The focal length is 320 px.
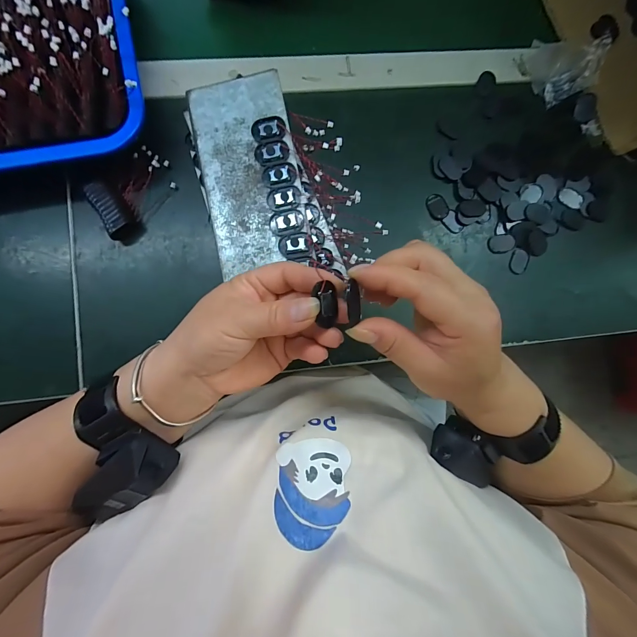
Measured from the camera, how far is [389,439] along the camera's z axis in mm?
241

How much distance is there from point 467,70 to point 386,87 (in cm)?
9.2

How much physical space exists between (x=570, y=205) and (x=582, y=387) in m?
1.08

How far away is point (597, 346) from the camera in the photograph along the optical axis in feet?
3.59

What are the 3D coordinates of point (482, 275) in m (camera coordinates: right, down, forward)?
(0.181, -0.047, 0.354)

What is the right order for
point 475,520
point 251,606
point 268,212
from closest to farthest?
point 251,606 → point 475,520 → point 268,212

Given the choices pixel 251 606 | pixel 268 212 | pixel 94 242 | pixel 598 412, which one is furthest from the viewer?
pixel 598 412

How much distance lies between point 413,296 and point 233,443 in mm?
153

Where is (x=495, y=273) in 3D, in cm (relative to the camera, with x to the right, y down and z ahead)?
(19.8, -5.0, 35.8)

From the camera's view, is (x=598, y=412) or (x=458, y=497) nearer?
(x=458, y=497)

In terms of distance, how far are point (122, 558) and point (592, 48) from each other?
1.924 feet

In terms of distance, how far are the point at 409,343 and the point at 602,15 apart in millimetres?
494

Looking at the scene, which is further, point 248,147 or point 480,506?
point 248,147

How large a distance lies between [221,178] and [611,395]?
1.45 meters

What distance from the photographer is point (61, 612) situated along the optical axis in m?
0.14

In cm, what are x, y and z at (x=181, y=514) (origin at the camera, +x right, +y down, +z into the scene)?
(-7.5, 10.7, 17.5)

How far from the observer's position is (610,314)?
36.8 centimetres

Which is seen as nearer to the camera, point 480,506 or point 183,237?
point 480,506

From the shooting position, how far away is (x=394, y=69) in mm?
355

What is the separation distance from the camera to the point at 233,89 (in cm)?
27.1

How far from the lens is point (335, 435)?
237mm

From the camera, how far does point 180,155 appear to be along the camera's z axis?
327 millimetres

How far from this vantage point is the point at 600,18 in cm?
37.2
